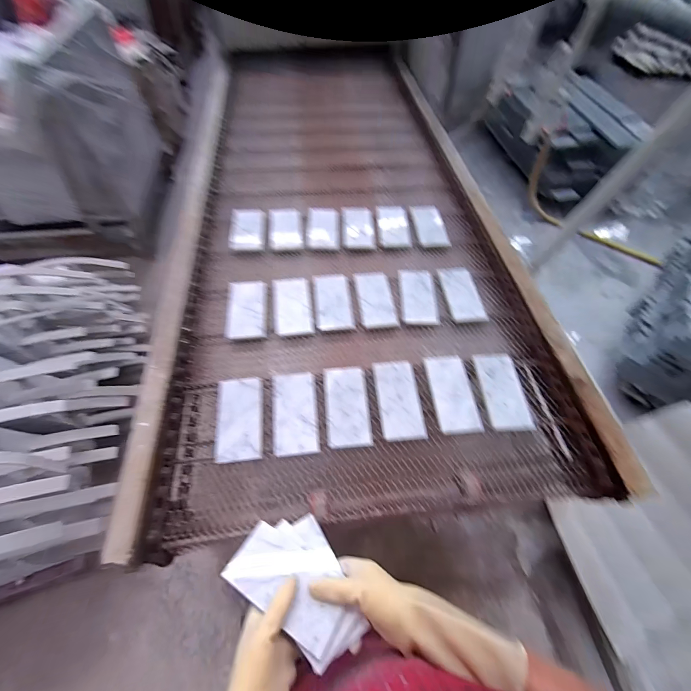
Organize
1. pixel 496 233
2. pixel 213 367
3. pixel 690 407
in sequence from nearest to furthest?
pixel 213 367, pixel 496 233, pixel 690 407

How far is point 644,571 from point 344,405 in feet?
4.252

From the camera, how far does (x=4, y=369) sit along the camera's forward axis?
0.915 meters

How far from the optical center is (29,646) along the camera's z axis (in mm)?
1089

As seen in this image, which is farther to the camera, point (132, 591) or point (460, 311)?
point (132, 591)

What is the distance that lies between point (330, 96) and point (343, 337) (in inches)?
49.98

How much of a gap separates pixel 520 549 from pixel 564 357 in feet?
2.953

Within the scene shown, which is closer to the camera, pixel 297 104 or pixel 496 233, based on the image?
pixel 496 233

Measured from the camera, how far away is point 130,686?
0.964 metres

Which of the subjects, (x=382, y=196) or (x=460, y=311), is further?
(x=382, y=196)

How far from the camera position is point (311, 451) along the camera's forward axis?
21.88 inches

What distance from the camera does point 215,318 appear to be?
0.701 meters

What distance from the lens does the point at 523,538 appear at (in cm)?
117.8

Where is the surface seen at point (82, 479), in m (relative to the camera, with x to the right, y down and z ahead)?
(-0.859, 0.438, 1.000)

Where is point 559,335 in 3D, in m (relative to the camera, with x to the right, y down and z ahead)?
(0.498, -0.024, 0.712)

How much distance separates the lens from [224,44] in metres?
1.539

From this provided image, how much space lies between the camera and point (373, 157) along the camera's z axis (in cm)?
111.6

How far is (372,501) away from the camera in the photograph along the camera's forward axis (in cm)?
52.6

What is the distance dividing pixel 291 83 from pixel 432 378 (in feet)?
5.113

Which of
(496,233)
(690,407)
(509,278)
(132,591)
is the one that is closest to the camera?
(509,278)

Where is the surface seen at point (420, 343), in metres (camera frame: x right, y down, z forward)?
(0.170, -0.004, 0.690)

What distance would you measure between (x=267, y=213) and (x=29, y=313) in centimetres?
89.6

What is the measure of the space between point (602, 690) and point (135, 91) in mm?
3517
